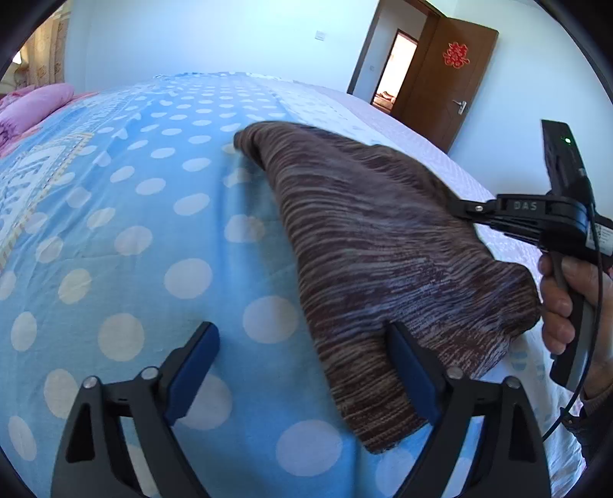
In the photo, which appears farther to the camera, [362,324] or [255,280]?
[255,280]

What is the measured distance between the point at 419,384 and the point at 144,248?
175mm

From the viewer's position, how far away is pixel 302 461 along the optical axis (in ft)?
0.256

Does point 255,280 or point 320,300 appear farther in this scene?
point 255,280

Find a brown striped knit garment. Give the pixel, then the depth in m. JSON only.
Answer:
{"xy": [376, 245], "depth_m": 0.123}

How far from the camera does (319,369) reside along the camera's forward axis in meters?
0.113

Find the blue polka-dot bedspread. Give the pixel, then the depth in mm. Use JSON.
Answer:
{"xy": [127, 215], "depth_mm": 153}

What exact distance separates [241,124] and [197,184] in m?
0.180

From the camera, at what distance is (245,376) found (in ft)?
0.338

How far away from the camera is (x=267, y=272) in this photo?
0.148 metres

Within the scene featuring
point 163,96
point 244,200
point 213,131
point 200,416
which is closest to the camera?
point 200,416

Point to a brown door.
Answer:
(448,81)

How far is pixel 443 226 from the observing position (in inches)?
6.77

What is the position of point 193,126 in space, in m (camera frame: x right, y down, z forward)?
(-0.161, -0.205, 0.287)

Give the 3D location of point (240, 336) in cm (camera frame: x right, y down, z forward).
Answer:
(-3.1, 4.0, 11.7)

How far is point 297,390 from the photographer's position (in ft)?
0.338

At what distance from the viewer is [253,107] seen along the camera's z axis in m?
0.388

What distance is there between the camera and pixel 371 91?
3.309 metres

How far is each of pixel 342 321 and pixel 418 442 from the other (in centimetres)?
8.7

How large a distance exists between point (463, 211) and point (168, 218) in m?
0.263
